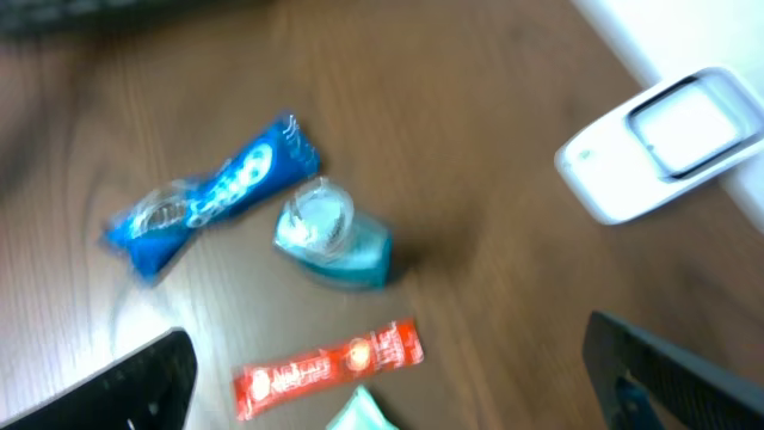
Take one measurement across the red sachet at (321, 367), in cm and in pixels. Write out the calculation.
Physical span ≈ 16.0 cm
Opposite edges: (235, 396), (417, 336)
Span in pixels = √((417 - 235)² + (396 - 336)²) = 192 px
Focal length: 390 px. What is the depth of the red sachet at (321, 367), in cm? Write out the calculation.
Depth = focal length · physical span / span in pixels = 390 · 16.0 / 192 = 32.5 cm
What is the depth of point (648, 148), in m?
0.33
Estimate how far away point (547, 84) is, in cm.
42.0
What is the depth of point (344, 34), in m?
0.43
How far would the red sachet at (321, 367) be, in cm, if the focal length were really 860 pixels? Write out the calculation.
Depth = focal length · physical span / span in pixels = 860 · 16.0 / 192 = 71.7 cm
